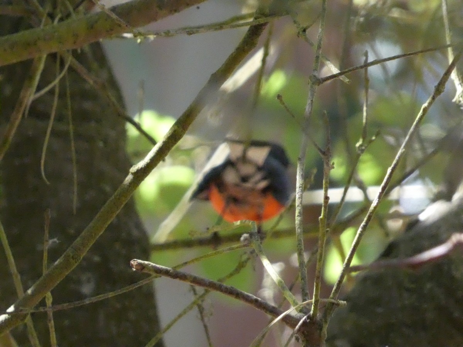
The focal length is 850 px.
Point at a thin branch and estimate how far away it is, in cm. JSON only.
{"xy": [131, 286], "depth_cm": 58.1}
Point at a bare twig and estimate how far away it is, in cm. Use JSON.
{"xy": [322, 224], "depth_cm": 52.0}
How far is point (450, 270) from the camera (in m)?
0.83
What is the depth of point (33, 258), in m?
0.86
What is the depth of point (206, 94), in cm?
66.8
